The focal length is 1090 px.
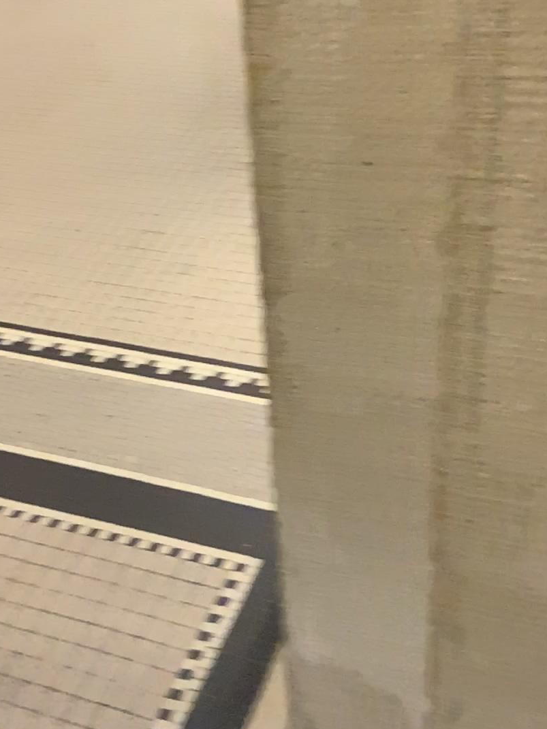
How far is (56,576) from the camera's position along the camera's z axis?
1.86 m

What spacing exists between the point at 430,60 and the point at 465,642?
421 millimetres

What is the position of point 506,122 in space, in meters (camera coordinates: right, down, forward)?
(0.12, -0.13, 0.58)

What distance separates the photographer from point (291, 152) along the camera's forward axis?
797 millimetres

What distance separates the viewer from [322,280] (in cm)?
86

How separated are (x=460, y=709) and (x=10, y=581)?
1162mm

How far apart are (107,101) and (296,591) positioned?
2762mm

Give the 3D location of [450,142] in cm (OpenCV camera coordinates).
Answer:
(12, -15, 75)

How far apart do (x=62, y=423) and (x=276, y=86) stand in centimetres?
154

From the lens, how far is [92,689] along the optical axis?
66.0 inches

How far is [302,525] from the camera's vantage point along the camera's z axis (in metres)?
1.03

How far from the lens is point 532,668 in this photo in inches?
32.1

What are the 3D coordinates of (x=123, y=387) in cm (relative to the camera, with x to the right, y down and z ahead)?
(-32, 5, 230)

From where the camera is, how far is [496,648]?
82 centimetres

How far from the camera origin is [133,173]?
3.12m

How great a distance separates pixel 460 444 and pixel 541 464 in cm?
5

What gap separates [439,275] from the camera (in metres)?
0.84
